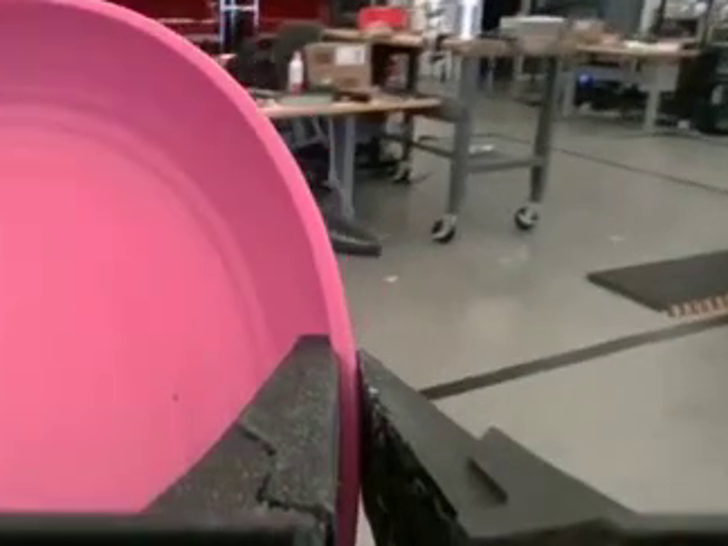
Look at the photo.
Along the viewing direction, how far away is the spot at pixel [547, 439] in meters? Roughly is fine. 2.1 metres.
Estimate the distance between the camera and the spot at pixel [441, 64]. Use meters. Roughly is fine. 3.7 metres.
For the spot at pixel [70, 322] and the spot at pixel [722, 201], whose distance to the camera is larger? The spot at pixel [722, 201].
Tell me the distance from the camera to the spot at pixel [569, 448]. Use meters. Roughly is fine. 2.1 metres.
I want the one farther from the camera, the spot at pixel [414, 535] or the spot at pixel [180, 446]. The spot at pixel [180, 446].
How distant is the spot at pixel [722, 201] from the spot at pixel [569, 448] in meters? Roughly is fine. 3.0 metres.
